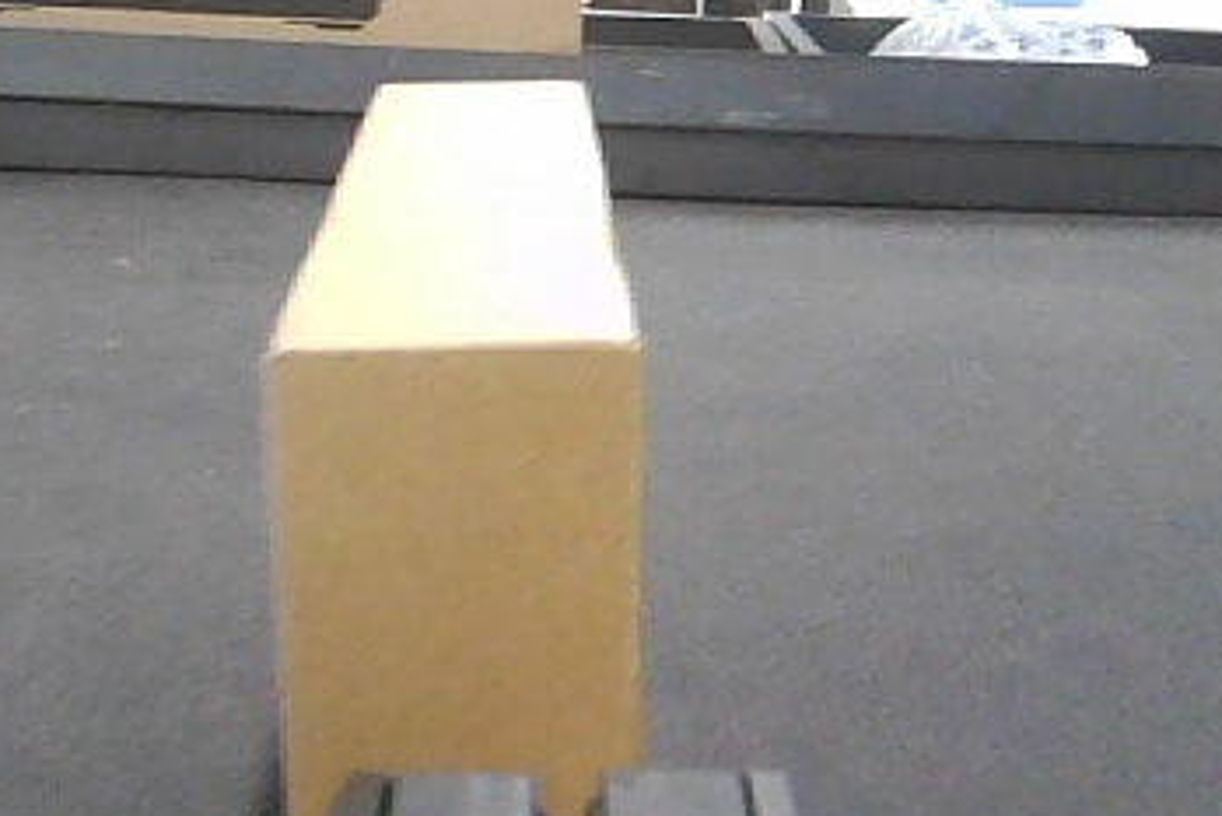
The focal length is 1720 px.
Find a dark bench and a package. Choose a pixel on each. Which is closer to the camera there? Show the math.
Dark bench: at (1206, 677), depth ≈ 47.8 cm
Package: at (456, 471), depth ≈ 25.8 cm
Comparison: 25.8 < 47.8
Closer to the camera: package
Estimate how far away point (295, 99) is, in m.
0.932
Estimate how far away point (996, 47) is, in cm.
169.2
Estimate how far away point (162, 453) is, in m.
0.594
